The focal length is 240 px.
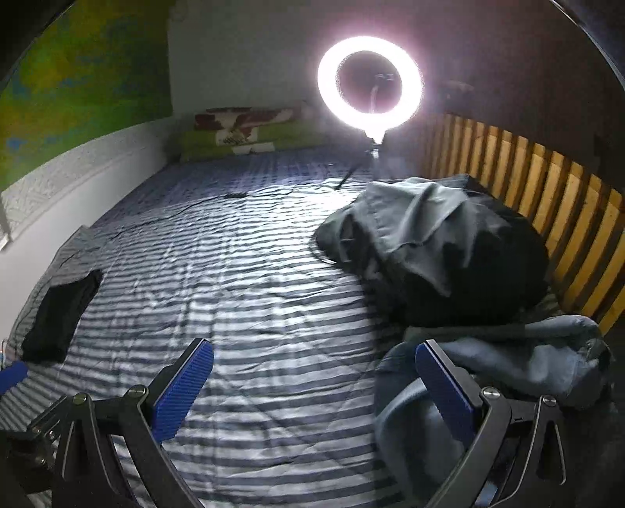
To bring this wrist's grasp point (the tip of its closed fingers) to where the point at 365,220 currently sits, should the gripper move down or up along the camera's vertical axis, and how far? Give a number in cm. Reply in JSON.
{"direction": "up", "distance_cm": 10.8}

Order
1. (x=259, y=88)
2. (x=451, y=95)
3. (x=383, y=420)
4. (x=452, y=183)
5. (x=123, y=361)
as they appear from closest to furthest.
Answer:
1. (x=383, y=420)
2. (x=123, y=361)
3. (x=452, y=183)
4. (x=451, y=95)
5. (x=259, y=88)

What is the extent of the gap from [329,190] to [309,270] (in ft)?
1.155

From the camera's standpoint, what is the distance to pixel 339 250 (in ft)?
1.371

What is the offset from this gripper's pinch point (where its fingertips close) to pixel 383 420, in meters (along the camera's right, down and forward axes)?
(0.063, 0.097, 0.048)

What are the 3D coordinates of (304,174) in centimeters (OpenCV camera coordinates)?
(-2.3, -33.9, 82.3)

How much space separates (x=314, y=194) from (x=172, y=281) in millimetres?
440

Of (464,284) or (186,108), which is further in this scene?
(186,108)

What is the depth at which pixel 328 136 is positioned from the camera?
1.222m

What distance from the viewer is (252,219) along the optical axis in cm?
56.4

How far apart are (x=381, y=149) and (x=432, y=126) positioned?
0.316 meters

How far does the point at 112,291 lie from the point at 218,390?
0.364m

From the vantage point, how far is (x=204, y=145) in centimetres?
120.5

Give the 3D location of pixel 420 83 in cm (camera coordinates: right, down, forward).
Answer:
(24.8, -42.2, 38.7)

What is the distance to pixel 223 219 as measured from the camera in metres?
0.579

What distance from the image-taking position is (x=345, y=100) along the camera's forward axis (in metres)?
0.524

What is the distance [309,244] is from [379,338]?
0.237 m

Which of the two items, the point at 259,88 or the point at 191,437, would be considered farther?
the point at 259,88

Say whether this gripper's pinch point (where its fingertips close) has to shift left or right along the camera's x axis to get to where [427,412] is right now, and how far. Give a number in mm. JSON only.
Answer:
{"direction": "right", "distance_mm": 93}

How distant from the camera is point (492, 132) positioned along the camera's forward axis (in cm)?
40.6

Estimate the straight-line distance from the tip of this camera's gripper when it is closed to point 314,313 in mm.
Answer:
207

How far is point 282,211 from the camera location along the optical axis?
58.3 cm

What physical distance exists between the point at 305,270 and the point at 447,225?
0.243 m

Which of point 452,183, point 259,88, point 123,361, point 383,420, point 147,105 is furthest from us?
point 259,88

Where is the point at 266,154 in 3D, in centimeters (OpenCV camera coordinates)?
(-23.1, -59.4, 114.6)

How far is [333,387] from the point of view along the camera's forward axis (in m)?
0.250

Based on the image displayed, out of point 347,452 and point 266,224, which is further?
point 266,224
